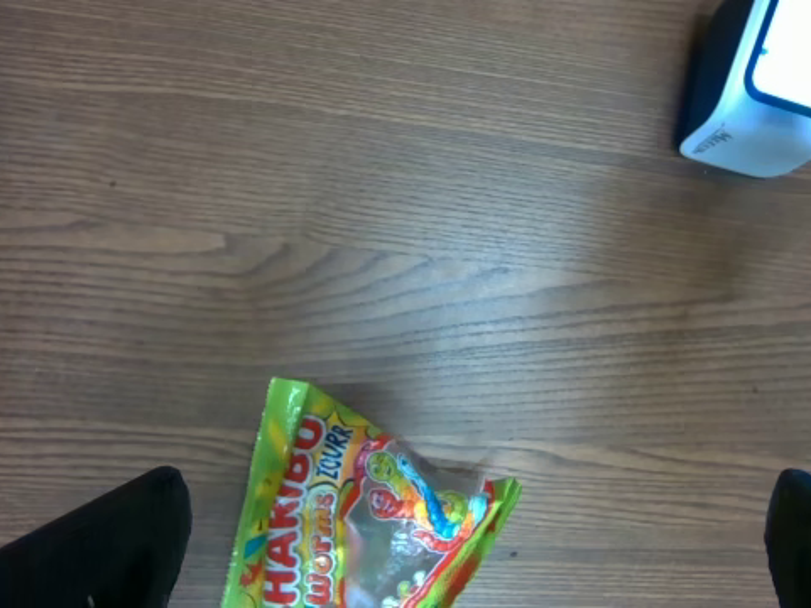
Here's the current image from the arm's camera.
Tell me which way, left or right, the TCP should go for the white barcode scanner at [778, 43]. In this image, the white barcode scanner at [778, 43] sits on the gripper's right.
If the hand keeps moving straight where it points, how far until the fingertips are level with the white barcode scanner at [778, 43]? The axial distance from the jaws to the white barcode scanner at [778, 43] is 310 mm.
